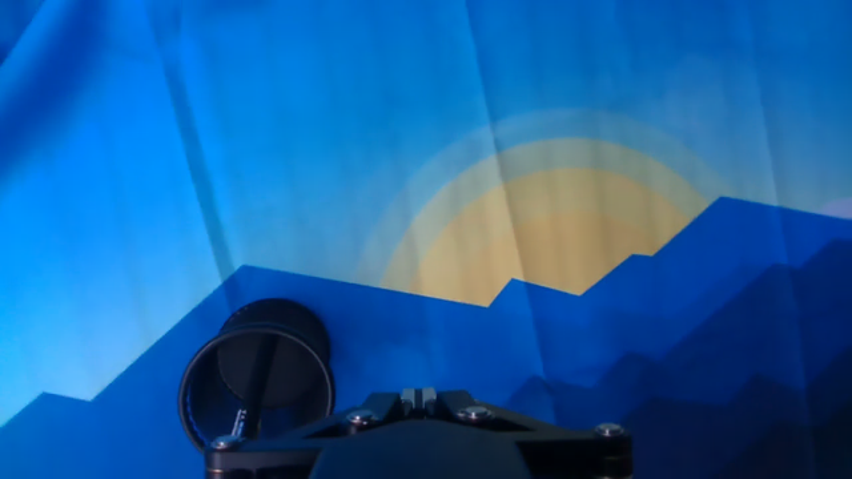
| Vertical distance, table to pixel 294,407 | 2.0 cm |
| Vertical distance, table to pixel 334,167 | 0.0 cm |
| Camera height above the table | 45.3 cm |
